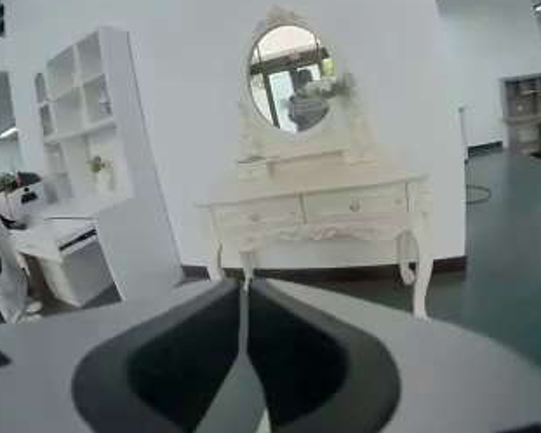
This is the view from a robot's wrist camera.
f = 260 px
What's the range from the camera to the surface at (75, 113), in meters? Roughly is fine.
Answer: Around 1.6 m
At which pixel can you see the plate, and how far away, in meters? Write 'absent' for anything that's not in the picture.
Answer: absent
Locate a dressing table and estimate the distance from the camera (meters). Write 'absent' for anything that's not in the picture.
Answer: (317, 211), 1.1 m
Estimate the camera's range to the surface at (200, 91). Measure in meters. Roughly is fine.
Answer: Around 1.4 m
